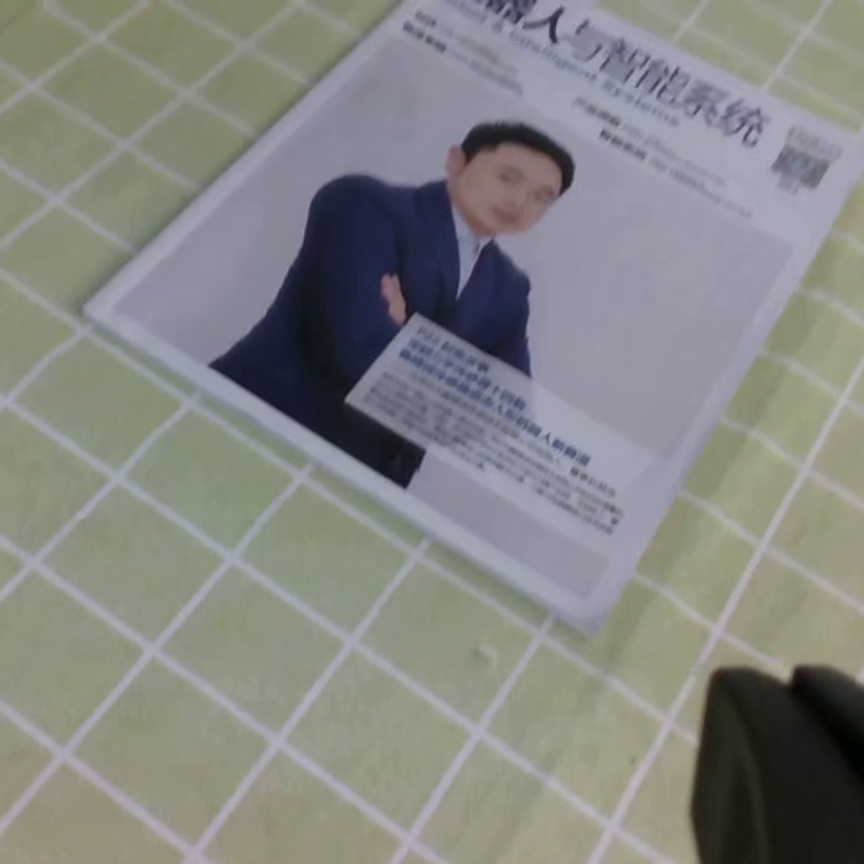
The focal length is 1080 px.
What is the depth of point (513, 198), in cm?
45.0
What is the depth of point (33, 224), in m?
0.410
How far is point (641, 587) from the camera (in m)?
0.371
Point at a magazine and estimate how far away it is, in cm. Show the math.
Position in the image: (501, 269)
Edges: (287, 113), (733, 391)
Size in pixels = sqrt((733 - 287)^2 + (391 - 113)^2) = 526 px
True size ≈ 21.4 cm
Distance = focal length * true size / size in pixels = 1080 * 21.4 / 526 = 43.9 cm
